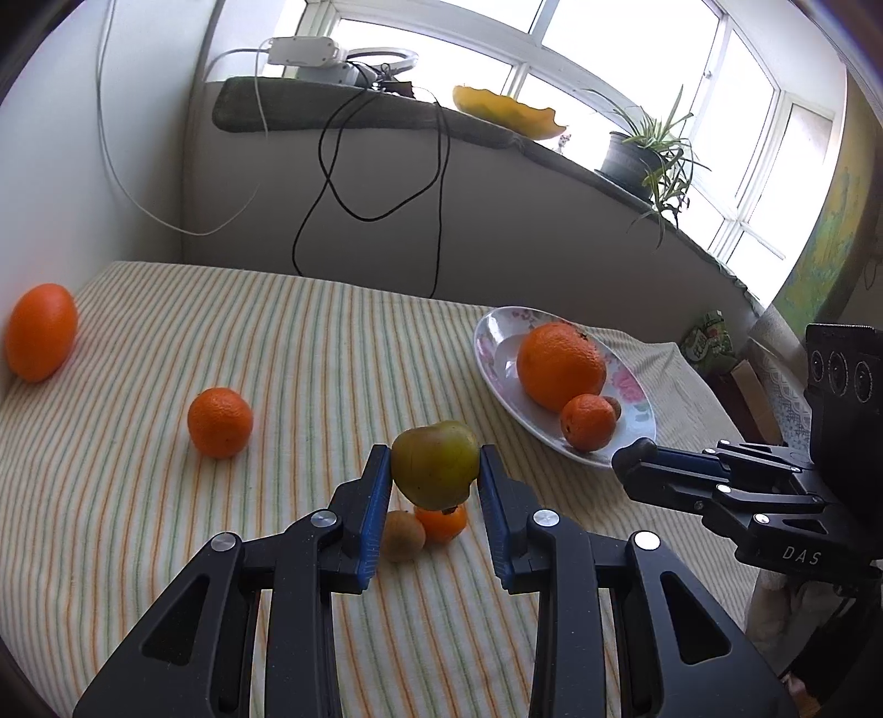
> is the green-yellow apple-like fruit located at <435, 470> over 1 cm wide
yes
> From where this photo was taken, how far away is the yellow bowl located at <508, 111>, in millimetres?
Its depth is about 394 mm.
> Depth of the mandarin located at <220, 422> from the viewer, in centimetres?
14.2 cm from the camera.
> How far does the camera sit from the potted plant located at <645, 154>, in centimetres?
43.6 cm from the camera.
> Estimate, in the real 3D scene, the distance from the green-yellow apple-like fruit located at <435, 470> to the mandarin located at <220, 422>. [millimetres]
It's about 112 mm.
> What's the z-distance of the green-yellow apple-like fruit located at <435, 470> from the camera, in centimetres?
About 10.6 cm.
